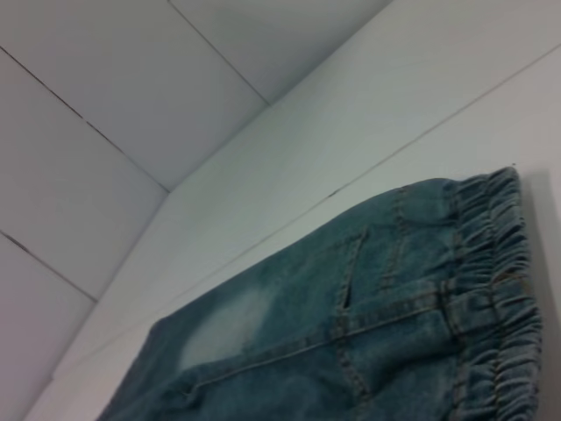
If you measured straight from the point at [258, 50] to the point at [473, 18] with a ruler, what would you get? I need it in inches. ~22.3 inches
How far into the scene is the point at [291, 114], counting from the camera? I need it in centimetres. Roughly 98.5 centimetres from the viewpoint.
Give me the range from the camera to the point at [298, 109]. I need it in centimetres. Roughly 97.1 centimetres from the viewpoint.
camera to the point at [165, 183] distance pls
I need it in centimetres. That's 136.2 centimetres.
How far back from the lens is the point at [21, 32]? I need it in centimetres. It's about 116.2 centimetres away.
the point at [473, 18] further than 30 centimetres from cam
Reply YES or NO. YES
